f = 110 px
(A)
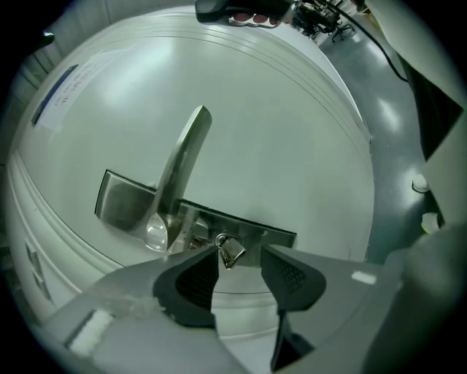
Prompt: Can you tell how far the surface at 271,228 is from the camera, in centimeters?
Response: 16.6

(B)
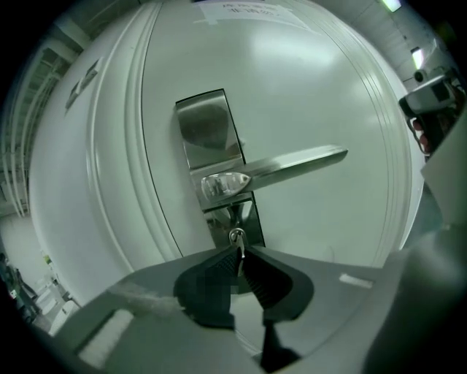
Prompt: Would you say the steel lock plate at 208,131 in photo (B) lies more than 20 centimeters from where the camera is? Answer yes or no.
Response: no

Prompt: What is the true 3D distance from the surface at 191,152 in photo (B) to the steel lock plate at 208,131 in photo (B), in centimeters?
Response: 3.3

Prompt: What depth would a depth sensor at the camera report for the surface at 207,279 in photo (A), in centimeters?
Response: 7.2

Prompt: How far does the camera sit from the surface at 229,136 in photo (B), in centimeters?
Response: 12.9

